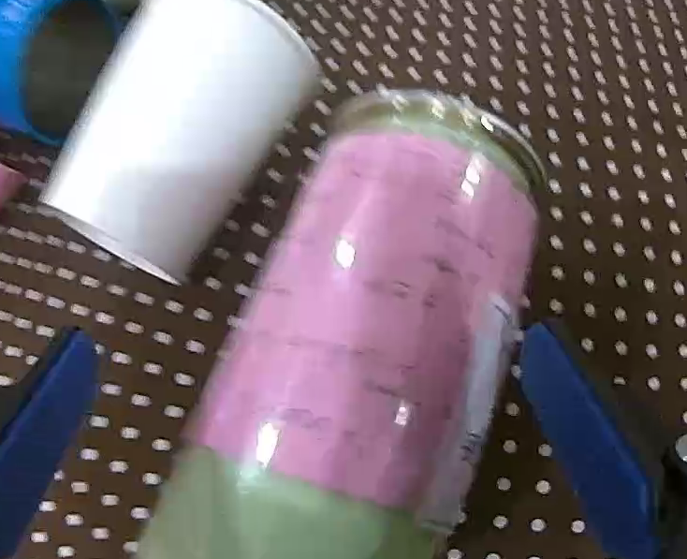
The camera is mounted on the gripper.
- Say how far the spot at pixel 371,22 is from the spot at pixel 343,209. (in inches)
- approximately 5.5 in
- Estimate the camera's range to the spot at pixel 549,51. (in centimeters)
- approximately 21.1 cm
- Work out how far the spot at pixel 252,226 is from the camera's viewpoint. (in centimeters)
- approximately 18.9 cm
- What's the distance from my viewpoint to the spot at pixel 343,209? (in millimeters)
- approximately 120 mm
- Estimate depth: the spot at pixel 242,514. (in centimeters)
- approximately 9.2 cm
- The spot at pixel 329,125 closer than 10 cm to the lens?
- no
